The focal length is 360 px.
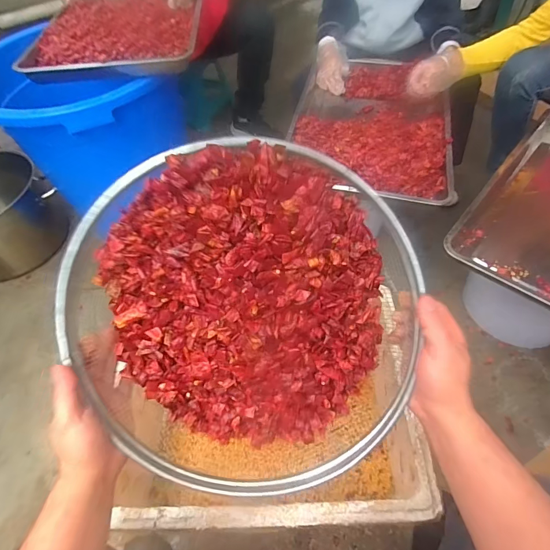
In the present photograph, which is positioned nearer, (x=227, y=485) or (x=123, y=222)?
(x=123, y=222)

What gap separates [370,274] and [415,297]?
0.181ft

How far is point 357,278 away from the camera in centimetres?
40.3

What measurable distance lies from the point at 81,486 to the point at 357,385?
0.32 metres

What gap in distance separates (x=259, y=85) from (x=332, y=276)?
1319 millimetres

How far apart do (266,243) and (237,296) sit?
6.7 centimetres

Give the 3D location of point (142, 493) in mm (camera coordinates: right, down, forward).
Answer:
(-278, 459, 756)

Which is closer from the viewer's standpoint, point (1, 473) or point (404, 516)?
point (404, 516)

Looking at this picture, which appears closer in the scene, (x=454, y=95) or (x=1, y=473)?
(x=1, y=473)

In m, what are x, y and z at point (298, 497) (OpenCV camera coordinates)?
(0.048, 0.460, 0.745)

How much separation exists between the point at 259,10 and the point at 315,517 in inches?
58.54

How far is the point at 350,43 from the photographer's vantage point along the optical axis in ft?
3.84

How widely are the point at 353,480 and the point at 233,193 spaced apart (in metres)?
0.68

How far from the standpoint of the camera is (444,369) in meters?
0.36

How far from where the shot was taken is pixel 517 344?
960 mm

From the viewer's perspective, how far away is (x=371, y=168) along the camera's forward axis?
804 mm

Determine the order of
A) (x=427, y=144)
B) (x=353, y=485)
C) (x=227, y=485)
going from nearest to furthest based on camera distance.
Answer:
(x=227, y=485) → (x=353, y=485) → (x=427, y=144)

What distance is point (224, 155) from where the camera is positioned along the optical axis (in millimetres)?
344

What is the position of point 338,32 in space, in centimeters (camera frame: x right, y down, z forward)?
(20.5, -77.9, 115.5)

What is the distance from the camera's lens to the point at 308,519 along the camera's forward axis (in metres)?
0.57

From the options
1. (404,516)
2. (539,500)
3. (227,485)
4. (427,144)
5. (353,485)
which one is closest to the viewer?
(539,500)

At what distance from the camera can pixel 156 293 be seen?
1.282 feet

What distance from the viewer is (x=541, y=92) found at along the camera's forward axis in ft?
2.97
